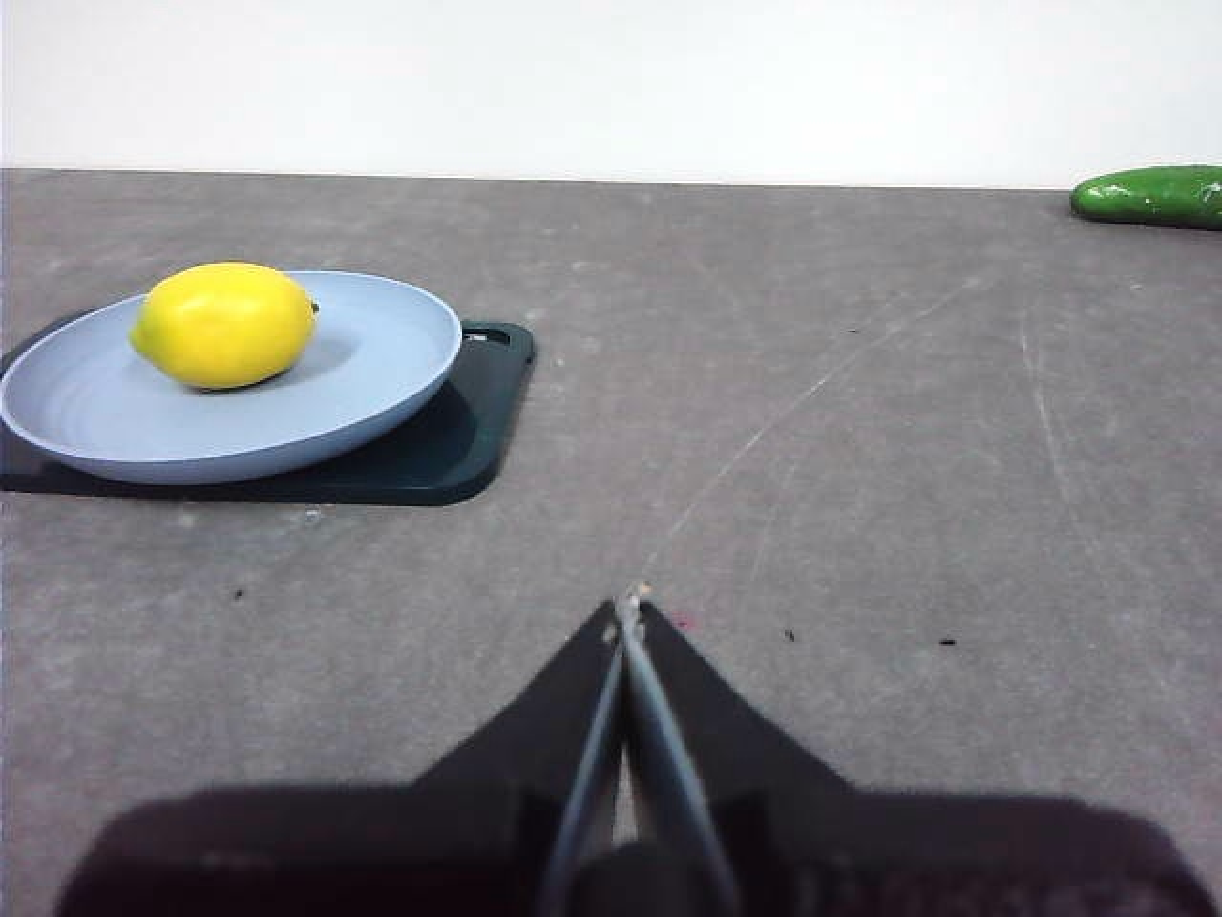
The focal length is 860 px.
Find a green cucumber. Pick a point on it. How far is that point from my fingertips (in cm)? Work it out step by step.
Where the fingertips would meet: pixel (633, 662), depth ~ 12.3 cm
Green cucumber: pixel (1148, 193), depth ~ 62.5 cm
Ahead = object depth - fingertip depth = 62.5 - 12.3 = 50.2 cm
Right of the fingertips ~ 37.6 cm
Down from the fingertips ~ -21.9 cm
Distance = sqrt(ahead**2 + right**2 + down**2) = sqrt(50.2**2 + 37.6**2 + (-21.9)**2) = 66.4 cm
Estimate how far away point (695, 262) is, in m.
0.578
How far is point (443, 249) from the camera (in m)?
0.598
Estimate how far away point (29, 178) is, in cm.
73.4
